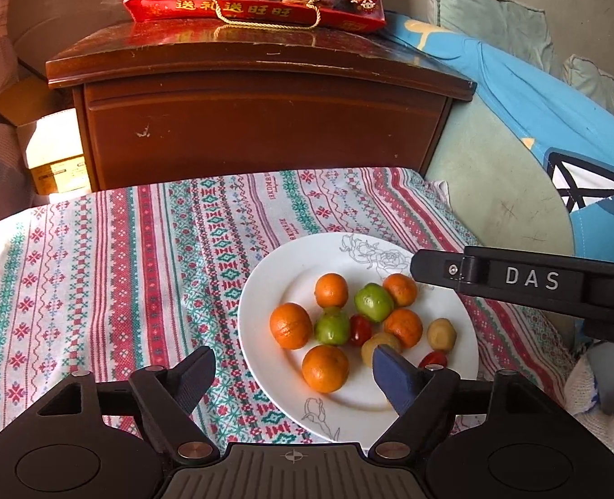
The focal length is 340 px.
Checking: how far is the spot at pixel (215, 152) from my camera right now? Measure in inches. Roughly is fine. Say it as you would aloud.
fourteen inches
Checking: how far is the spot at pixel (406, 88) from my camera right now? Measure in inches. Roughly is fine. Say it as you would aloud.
fourteen inches
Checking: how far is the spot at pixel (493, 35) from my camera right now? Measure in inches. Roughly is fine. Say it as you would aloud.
twenty inches
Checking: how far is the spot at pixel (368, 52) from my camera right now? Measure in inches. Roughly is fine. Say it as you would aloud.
thirteen inches
